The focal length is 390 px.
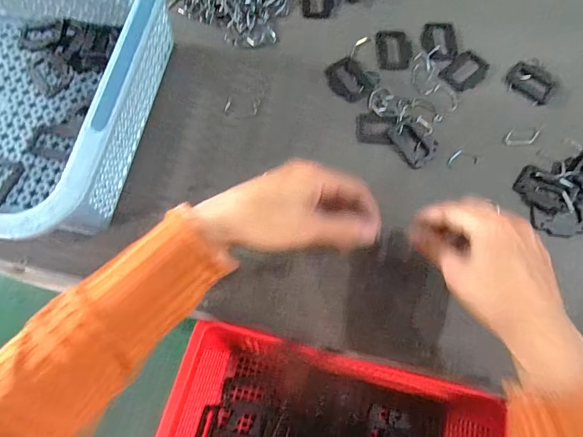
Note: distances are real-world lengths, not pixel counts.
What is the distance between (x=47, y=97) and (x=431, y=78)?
1.373 ft

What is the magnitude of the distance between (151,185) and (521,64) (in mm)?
421

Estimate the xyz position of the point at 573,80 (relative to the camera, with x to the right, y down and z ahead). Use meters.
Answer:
(0.309, -0.151, 0.411)

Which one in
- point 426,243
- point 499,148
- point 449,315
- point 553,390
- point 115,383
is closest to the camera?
point 553,390

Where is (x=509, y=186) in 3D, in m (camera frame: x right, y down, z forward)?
(0.219, -0.032, 0.383)

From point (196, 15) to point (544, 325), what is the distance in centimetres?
46.3

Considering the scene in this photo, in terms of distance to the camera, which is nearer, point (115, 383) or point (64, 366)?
point (64, 366)

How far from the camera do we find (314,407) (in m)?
0.435

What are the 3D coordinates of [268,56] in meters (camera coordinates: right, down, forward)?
(-0.026, -0.184, 0.439)

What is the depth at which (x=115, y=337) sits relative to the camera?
25.6 cm

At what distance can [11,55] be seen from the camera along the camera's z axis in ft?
1.481

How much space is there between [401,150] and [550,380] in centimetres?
23.9

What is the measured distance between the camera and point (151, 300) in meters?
0.256

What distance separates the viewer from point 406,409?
432 mm

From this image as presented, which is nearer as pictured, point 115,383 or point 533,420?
point 533,420

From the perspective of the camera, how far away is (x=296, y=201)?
0.271 m

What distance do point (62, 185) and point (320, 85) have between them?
10.69 inches

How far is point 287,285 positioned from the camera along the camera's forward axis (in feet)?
1.192

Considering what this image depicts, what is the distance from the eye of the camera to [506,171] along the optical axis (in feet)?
1.276

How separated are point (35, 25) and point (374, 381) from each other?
543 millimetres

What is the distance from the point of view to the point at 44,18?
460mm

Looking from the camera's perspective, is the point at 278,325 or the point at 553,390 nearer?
the point at 553,390

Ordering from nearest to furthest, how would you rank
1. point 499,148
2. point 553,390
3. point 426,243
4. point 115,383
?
point 553,390 < point 115,383 < point 426,243 < point 499,148
